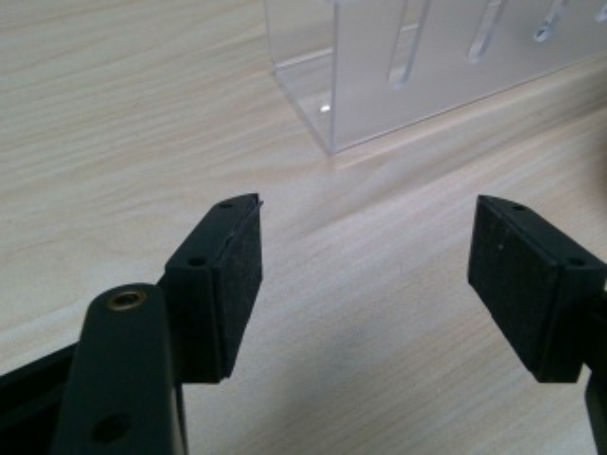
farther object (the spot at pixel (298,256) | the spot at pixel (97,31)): spot at pixel (97,31)
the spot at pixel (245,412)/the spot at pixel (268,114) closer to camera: spot at pixel (245,412)
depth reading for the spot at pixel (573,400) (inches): 4.7
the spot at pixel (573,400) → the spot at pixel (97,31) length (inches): 10.7
